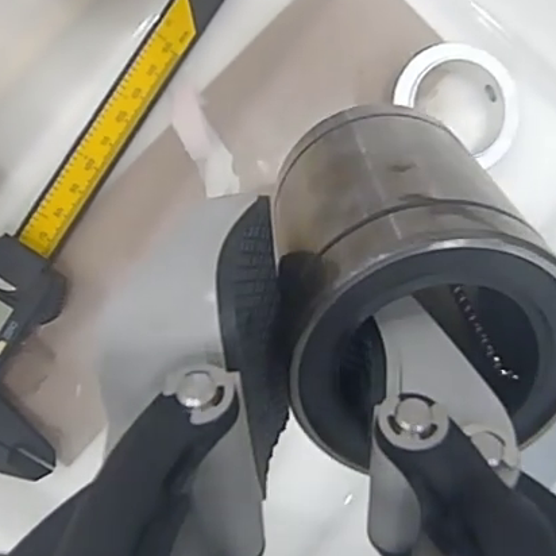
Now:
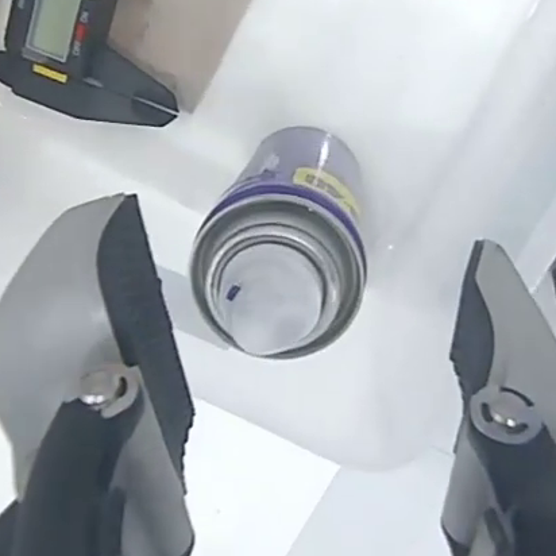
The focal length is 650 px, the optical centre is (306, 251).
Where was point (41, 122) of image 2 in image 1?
out of view
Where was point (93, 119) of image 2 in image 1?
out of view
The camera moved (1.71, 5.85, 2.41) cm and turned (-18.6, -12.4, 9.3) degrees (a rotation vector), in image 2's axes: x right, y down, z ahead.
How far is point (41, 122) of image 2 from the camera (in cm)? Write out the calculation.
Same point in image 1: out of view, so can't triangulate
Estimated depth ≈ 24.3 cm
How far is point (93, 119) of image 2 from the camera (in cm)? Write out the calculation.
Same point in image 1: out of view, so can't triangulate
Estimated depth ≈ 23.2 cm
